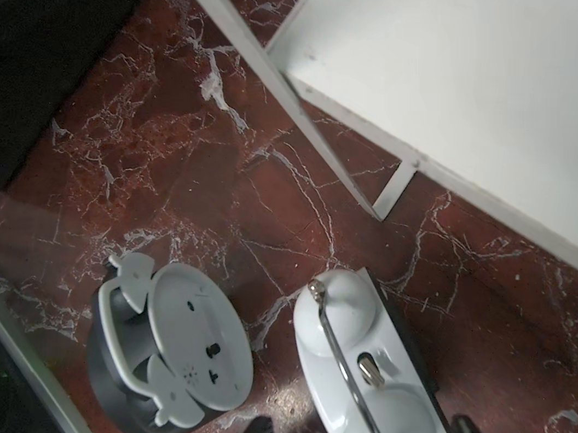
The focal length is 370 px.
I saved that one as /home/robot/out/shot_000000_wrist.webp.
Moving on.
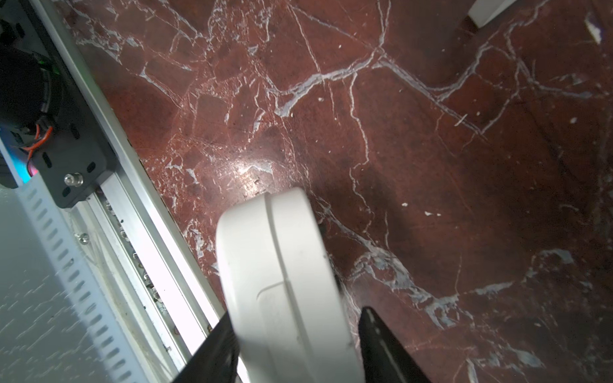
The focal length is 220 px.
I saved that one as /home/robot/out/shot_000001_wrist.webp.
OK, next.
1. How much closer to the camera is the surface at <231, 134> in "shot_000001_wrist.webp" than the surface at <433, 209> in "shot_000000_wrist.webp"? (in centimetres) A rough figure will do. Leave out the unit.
6
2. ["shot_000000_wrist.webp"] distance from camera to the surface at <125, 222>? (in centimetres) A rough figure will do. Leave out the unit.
34
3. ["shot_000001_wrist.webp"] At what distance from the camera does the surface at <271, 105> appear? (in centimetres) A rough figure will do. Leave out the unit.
17
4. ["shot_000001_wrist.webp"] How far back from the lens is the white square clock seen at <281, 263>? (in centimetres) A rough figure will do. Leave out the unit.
8
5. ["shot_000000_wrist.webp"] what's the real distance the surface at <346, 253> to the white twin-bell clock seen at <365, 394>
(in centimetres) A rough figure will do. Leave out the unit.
12
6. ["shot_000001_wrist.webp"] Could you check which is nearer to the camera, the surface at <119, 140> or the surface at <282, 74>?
surface at <282, 74>
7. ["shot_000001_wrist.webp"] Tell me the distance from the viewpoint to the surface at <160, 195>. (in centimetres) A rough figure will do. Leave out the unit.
19
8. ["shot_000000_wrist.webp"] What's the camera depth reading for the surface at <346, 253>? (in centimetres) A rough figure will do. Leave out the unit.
25
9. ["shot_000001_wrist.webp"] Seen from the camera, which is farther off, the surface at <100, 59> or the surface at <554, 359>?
surface at <100, 59>
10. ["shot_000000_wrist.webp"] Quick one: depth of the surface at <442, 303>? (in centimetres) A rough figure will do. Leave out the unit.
22
